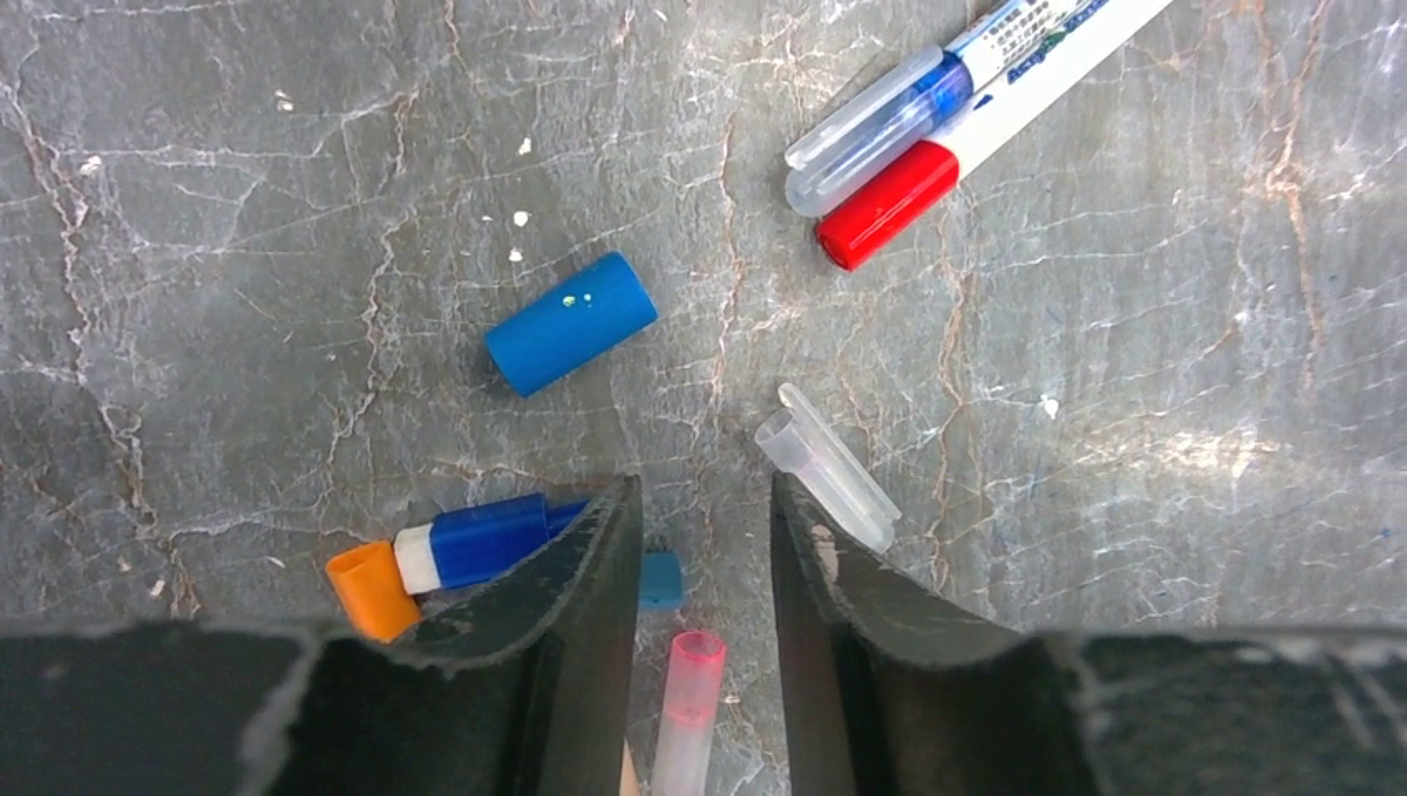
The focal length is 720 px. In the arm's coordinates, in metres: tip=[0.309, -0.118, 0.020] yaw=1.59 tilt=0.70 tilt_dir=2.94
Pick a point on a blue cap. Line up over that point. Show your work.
Blue cap: at (593, 310)
Where the gripper would land: (696, 473)
Gap right in the picture ≈ -0.021 m
Gap up in the picture ≈ 0.037 m
Picture right, in the arm's axes = (cos(yaw), sin(yaw)) = (cos(1.59), sin(1.59)) = (-0.019, 1.000)
Picture up, in the arm's axes = (-sin(yaw), cos(yaw)) = (-1.000, -0.019)
Move = gap right × picture right + gap up × picture up = -0.021 × (-0.019, 1.000) + 0.037 × (-1.000, -0.019) = (-0.037, -0.022) m
Goal = tip + move = (0.309, -0.118) + (-0.037, -0.022) = (0.272, -0.140) m
Length of the move = √((-0.037)² + (-0.022)²) = 0.043 m
Lined up before the move (within 0.02 m)? 0.043 ≥ 0.02, so no
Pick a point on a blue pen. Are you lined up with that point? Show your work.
Blue pen: at (916, 98)
Where the gripper would land: (696, 473)
Gap right in the picture ≈ 0.044 m
Gap up in the picture ≈ 0.078 m
Picture right, in the arm's axes = (cos(yaw), sin(yaw)) = (cos(1.59), sin(1.59)) = (-0.019, 1.000)
Picture up, in the arm's axes = (-sin(yaw), cos(yaw)) = (-1.000, -0.019)
Move = gap right × picture right + gap up × picture up = 0.044 × (-0.019, 1.000) + 0.078 × (-1.000, -0.019) = (-0.079, 0.043) m
Goal = tip + move = (0.309, -0.118) + (-0.079, 0.043) = (0.230, -0.075) m
Length of the move = √((-0.079)² + 0.043²) = 0.090 m
Lined up (within 0.02 m)? 0.090 ≥ 0.02, so no
